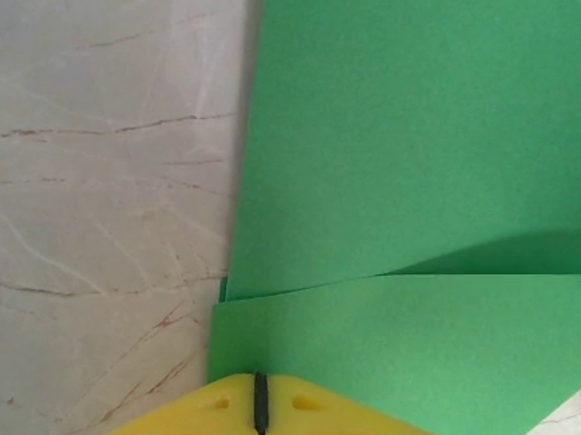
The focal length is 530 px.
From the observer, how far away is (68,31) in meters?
0.065

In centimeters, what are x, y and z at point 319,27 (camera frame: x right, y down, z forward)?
(0.4, -2.8, 7.7)

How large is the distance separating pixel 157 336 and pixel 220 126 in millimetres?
35

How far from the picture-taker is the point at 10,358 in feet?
0.247

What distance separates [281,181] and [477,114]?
3.7 centimetres

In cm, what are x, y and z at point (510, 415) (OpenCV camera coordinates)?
(5.0, 4.5, 12.3)

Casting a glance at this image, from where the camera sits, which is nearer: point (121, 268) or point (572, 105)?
point (121, 268)

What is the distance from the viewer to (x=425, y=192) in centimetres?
9.3

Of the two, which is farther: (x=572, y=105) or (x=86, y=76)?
(x=572, y=105)

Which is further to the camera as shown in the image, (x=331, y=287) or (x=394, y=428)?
(x=331, y=287)

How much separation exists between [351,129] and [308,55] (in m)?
0.014

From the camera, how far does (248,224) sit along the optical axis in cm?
8.3

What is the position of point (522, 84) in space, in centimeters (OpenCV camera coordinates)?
(4.1, -2.3, 9.4)

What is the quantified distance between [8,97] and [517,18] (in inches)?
3.15

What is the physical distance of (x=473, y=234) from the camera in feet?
0.330

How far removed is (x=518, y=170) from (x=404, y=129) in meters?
0.028

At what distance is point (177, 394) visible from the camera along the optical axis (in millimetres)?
88

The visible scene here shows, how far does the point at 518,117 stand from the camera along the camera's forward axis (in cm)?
9.6

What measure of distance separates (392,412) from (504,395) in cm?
2.9

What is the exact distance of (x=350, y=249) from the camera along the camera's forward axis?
0.091 meters

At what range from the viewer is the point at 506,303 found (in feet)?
0.359
